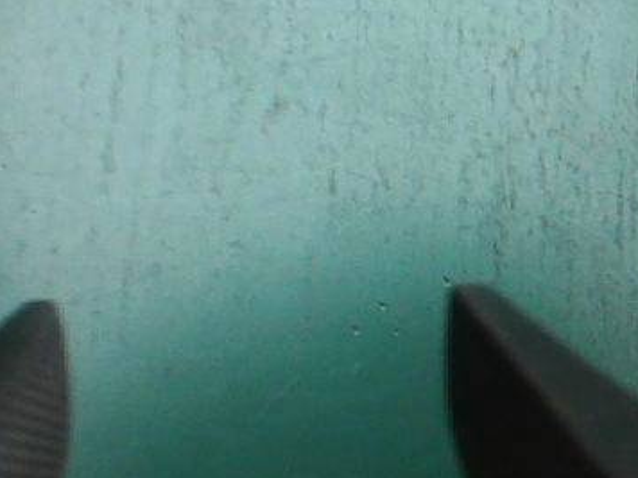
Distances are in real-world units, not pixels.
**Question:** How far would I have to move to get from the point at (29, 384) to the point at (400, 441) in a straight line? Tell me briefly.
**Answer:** They're about 23.2 centimeters apart.

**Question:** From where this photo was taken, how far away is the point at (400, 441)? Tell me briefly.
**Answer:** The point at (400, 441) sits about 32.0 centimeters away.

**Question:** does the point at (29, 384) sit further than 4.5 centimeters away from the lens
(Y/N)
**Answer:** Y.

